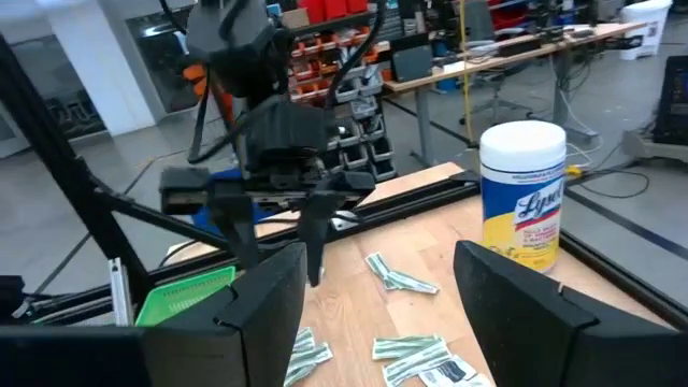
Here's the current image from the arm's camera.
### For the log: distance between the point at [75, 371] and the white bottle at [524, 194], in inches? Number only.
19.3

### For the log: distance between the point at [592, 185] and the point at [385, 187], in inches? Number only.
71.8

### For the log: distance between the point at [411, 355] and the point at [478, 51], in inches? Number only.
94.9

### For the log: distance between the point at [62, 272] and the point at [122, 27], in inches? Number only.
162.5

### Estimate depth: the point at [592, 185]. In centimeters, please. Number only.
206.1

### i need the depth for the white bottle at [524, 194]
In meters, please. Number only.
0.452

